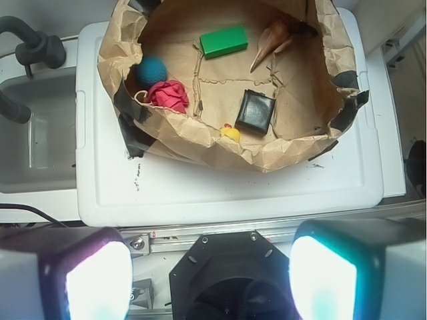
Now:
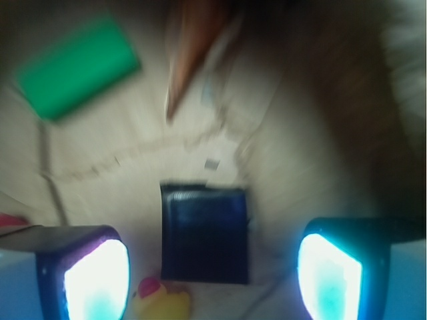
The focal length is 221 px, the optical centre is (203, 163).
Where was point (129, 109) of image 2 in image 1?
[236, 62]
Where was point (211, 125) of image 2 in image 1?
[267, 78]
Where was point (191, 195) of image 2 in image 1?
[256, 94]
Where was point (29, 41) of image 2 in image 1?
[203, 21]
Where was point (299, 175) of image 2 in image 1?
[297, 108]
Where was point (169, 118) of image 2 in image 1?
[251, 71]
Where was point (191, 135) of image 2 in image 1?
[258, 79]
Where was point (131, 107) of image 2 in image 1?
[237, 61]
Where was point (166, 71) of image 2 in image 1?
[256, 52]
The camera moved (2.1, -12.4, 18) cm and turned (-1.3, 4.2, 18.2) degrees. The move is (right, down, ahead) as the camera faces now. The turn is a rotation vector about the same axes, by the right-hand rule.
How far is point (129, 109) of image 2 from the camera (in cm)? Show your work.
Match in image 1: (236, 62)
Lens distortion: small
With the camera's turn undone = (236, 62) rotated by (1.3, -4.2, -18.2) degrees = (186, 53)
Parallax in x = 186 - 129 = 57 px
Pixels from centre = 186 - 203 = -17 px
Depth = (focal length * move right - pixels from centre * move ahead) / parallax = (221 * 2.1 - (-17) * 18) / 57 = (464.1 - (-306)) / 57 = 770.1 / 57 = 13.5 cm
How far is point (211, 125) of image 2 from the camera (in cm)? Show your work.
Match in image 1: (267, 78)
Lens distortion: small
With the camera's turn undone = (267, 78) rotated by (1.3, -4.2, -18.2) degrees = (220, 60)
Parallax in y = 60 - 125 = -65 px
Pixels from centre = 60 - 163 = -103 px
Depth = (focal length * move down - pixels from centre * move ahead) / parallax = (221 * (-12.4) - (-103) * 18) / (-65) = (-2740.4 - (-1854)) / (-65) = -886.4 / (-65) = 13.6 cm
